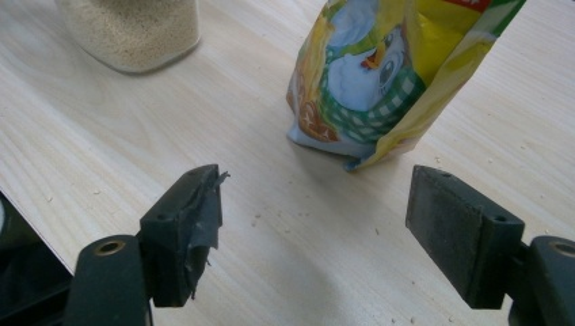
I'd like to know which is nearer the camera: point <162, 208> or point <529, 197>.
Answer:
point <162, 208>
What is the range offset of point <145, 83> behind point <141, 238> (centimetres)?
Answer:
12.9 centimeters
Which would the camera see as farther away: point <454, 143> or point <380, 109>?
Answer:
point <454, 143>
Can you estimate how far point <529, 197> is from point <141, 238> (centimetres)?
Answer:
22.0 centimeters
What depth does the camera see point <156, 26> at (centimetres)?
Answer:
18.0 centimeters
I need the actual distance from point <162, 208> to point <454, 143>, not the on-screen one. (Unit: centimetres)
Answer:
19.8 centimeters
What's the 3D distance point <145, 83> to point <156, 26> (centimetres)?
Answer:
3.6 centimeters
